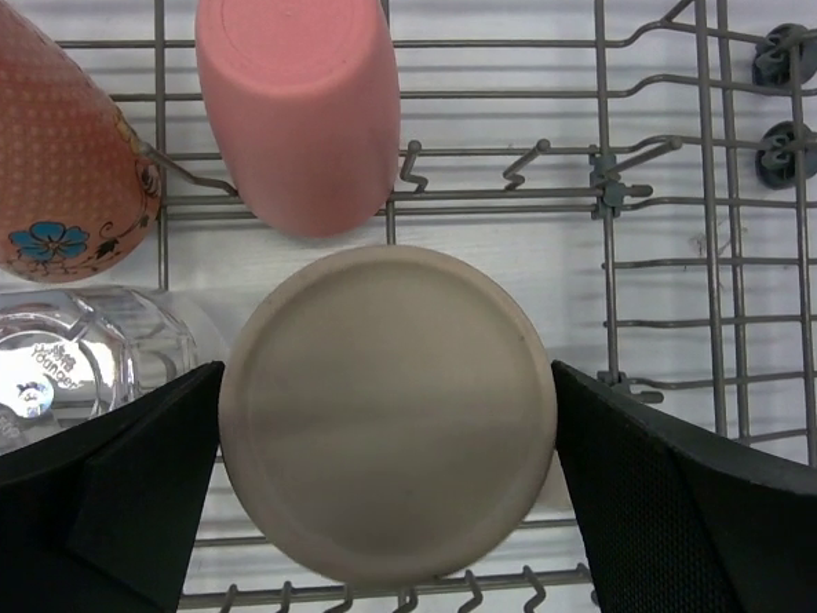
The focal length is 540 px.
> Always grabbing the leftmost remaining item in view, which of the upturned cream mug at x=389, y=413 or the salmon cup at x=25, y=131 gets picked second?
the upturned cream mug
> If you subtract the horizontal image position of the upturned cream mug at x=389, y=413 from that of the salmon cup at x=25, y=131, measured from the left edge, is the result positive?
no
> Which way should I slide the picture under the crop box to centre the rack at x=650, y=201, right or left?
left
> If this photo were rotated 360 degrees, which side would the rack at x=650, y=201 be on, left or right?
right
